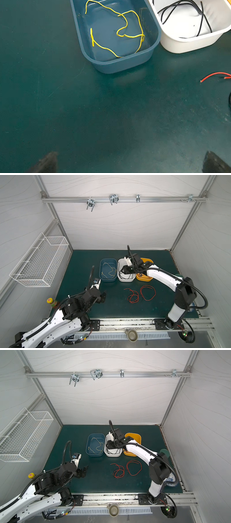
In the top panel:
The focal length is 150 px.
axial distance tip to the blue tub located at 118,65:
217mm
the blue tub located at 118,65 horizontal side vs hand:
Left
